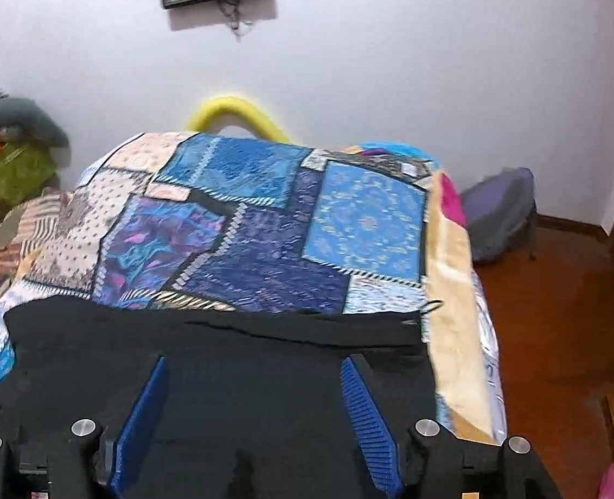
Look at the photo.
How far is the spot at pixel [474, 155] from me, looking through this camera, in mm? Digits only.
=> 1329
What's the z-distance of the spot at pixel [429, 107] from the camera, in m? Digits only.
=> 1.217
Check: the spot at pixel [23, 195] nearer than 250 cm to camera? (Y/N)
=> Y.
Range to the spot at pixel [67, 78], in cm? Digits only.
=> 110.6
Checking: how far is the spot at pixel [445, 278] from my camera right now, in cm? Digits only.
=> 53.3
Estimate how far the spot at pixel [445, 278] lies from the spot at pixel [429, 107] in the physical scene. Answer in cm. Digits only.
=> 96.6
